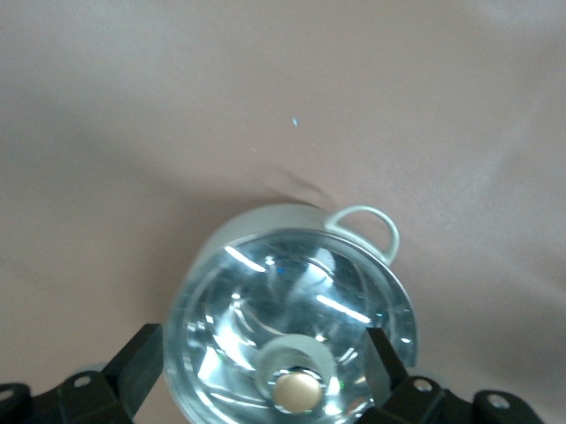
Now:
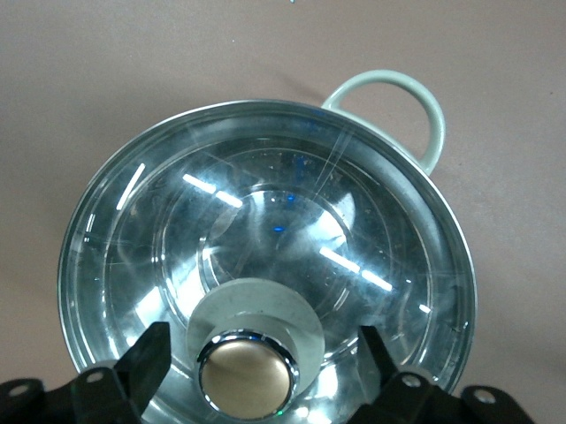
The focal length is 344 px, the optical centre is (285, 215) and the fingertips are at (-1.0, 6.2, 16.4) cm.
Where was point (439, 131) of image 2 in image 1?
[395, 237]
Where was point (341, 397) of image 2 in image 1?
[343, 393]
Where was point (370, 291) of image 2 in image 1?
[353, 324]
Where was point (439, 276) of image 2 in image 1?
[396, 312]
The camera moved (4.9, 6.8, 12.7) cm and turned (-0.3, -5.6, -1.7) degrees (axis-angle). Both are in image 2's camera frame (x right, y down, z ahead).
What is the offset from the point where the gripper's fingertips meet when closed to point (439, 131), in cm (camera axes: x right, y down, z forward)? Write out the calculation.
Match in image 1: (395, 237)
Lens distortion: small
With the camera's turn undone = (395, 237) rotated by (0.3, 5.6, 1.7) degrees = (433, 240)
Disparity in y = 240 - 131 = 109 px
Pixels from centre = 240 - 215 = 25 px
Depth = (focal length * move down - pixels from centre * move ahead) / disparity = (344 * 6.8 - 25 * 12.7) / 109 = (2339.2 - 317.5) / 109 = 2021.7 / 109 = 18.5 cm
Right of the camera = (x - centre x) * depth / focal length = (439 - 285) * 18.5 / 344 = 8.3 cm
Down from the camera = (y - centre y) * depth / focal length = (131 - 215) * 18.5 / 344 = -4.5 cm
Offset = (right, down, depth) - fingertips = (8.3, -4.5, 18.5) - (-1.0, 6.2, 16.4) = (9.3, -10.7, 2.1) cm
Is that point where the fingertips would close? no
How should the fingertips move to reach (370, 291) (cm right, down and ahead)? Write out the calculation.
Match in image 1: (353, 324)
Lens distortion: small
With the camera's turn undone = (353, 324) rotated by (0.3, 5.6, 1.7) degrees = (385, 327)
Disparity in y = 327 - 291 = 36 px
Pixels from centre = 327 - 215 = 112 px
Depth = (focal length * move down - pixels from centre * move ahead) / disparity = (344 * 6.8 - 112 * 12.7) / 36 = (2339.2 - 1422.4) / 36 = 916.8 / 36 = 25.5 cm
Right of the camera = (x - centre x) * depth / focal length = (370 - 285) * 25.5 / 344 = 6.3 cm
Down from the camera = (y - centre y) * depth / focal length = (291 - 215) * 25.5 / 344 = 5.6 cm
Offset = (right, down, depth) - fingertips = (6.3, 5.6, 25.5) - (-1.0, 6.2, 16.4) = (7.3, -0.6, 9.1) cm
Is that point where the fingertips would close? no
